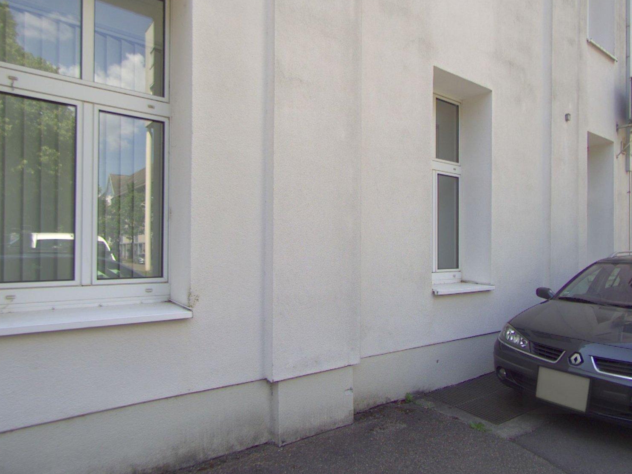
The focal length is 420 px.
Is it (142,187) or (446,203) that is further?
(446,203)

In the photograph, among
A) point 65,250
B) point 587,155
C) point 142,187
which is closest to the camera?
point 65,250

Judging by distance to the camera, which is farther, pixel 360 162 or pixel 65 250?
pixel 360 162

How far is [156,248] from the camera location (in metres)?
3.06

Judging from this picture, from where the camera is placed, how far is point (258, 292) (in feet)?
10.2

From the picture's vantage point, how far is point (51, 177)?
3.04 m

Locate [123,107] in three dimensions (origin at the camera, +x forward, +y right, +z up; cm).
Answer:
(289, -135, 88)

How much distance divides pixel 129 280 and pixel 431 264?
345 cm

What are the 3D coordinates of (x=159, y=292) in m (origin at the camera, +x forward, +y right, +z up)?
(3.05, -1.17, -0.39)

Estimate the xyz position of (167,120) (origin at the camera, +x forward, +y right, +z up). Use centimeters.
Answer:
(303, -109, 82)

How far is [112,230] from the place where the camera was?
334 cm

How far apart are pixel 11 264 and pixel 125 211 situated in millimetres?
884

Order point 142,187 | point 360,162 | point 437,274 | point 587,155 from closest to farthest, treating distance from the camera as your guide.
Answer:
point 142,187 < point 360,162 < point 437,274 < point 587,155

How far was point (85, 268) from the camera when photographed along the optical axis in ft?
8.93

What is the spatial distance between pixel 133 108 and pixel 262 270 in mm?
1447

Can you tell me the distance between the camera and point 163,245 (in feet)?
10.1

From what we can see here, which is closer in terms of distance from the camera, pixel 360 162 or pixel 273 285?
pixel 273 285

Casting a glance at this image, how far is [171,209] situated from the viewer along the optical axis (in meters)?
2.93

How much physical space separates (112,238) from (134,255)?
259 mm

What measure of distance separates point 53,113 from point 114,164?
21.3 inches

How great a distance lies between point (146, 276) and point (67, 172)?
97cm

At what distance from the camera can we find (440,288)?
16.3ft

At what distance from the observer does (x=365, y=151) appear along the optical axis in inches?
152
